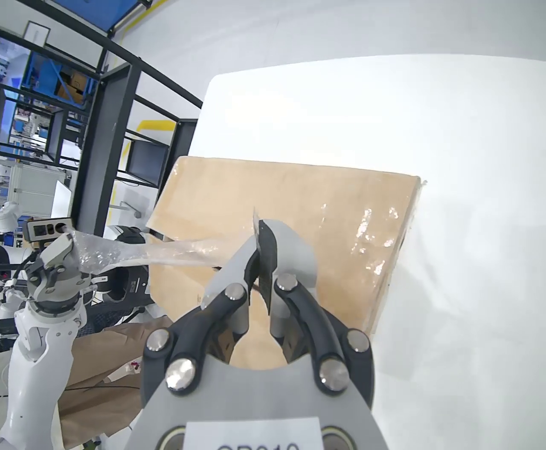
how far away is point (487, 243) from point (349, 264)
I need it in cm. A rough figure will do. roughly 21 cm
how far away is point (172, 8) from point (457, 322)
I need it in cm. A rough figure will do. roughly 334 cm
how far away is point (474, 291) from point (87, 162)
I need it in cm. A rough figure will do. roughly 103 cm
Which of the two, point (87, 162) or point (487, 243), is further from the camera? point (87, 162)
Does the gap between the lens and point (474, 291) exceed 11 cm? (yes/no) yes
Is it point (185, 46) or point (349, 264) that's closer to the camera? point (349, 264)
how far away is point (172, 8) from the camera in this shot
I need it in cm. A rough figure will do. roughly 205 cm
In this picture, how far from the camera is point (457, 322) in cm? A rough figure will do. roughly 24 cm
